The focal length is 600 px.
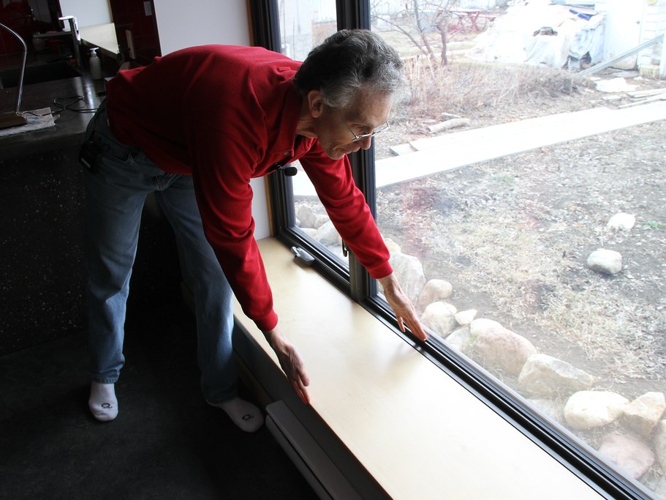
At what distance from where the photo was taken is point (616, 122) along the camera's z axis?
43.4 inches

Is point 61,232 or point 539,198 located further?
point 61,232

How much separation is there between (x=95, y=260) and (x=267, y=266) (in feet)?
2.20

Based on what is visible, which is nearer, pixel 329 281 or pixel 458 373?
pixel 458 373

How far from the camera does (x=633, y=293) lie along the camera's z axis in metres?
1.16

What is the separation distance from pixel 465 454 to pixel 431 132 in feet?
2.66

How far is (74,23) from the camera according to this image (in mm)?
3381

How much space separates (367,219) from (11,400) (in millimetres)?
1487

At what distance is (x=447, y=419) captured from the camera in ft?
4.75

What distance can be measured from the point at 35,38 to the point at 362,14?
3540 millimetres

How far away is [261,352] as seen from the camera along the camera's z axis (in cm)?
188

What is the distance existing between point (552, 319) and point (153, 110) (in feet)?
3.38

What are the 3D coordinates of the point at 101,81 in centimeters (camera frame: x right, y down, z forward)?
(-113, -82, 292)

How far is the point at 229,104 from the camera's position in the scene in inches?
45.2

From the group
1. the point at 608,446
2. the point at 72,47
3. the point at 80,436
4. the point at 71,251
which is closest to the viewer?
the point at 608,446

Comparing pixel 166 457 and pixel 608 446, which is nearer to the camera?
pixel 608 446

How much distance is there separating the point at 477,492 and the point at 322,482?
1.56ft

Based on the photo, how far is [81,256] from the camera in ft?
7.68

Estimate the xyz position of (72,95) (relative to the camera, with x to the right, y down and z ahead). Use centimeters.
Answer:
(-114, -68, 264)

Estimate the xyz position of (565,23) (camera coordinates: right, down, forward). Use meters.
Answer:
(0.44, -0.43, 1.13)

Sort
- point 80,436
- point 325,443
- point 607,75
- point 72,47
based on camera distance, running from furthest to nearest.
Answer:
point 72,47, point 80,436, point 325,443, point 607,75

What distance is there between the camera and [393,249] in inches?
74.7

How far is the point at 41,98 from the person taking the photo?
2.63 meters
